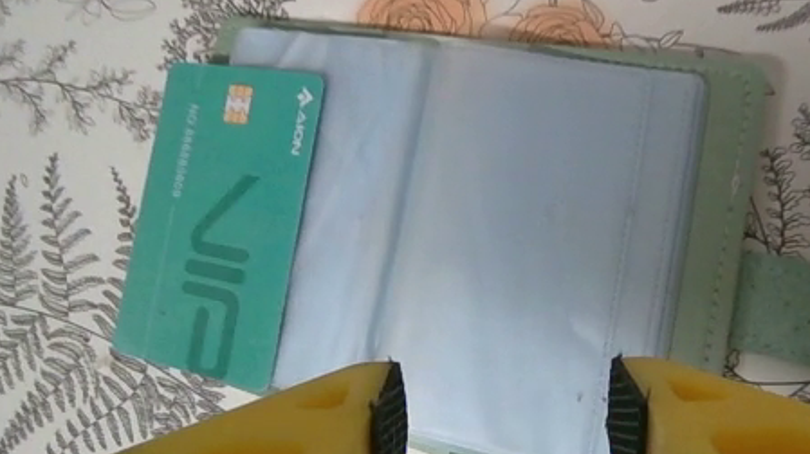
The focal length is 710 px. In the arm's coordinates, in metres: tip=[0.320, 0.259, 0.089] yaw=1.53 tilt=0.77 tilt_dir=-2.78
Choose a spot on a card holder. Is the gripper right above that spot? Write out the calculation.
Card holder: pixel (513, 235)
Where the gripper would land: (615, 357)
Offset right in the image ~ -0.023 m
Offset up in the image ~ 0.028 m
Image right, in the arm's axes = (cos(yaw), sin(yaw)) = (cos(1.53), sin(1.53)) = (0.041, 0.999)
Image up, in the arm's axes = (-sin(yaw), cos(yaw)) = (-0.999, 0.041)
Move = offset right * image right + offset up * image up = -0.023 * (0.041, 0.999) + 0.028 * (-0.999, 0.041) = (-0.029, -0.022) m
New position = tip + move = (0.320, 0.259) + (-0.029, -0.022) = (0.291, 0.237) m
Length of the move = sqrt((-0.029)**2 + (-0.022)**2) = 0.036 m
Lined up (within 0.02 m)? 0.036 >= 0.02, so no
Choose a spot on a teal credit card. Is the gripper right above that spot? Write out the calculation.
Teal credit card: pixel (220, 222)
Where the gripper would land: (615, 357)
Offset right in the image ~ -0.109 m
Offset up in the image ~ 0.036 m
Image right, in the arm's axes = (cos(yaw), sin(yaw)) = (cos(1.53), sin(1.53)) = (0.041, 0.999)
Image up, in the arm's axes = (-sin(yaw), cos(yaw)) = (-0.999, 0.041)
Move = offset right * image right + offset up * image up = -0.109 * (0.041, 0.999) + 0.036 * (-0.999, 0.041) = (-0.040, -0.107) m
New position = tip + move = (0.320, 0.259) + (-0.040, -0.107) = (0.280, 0.152) m
Length of the move = sqrt((-0.040)**2 + (-0.107)**2) = 0.114 m
Lined up (within 0.02 m)? 0.114 >= 0.02, so no
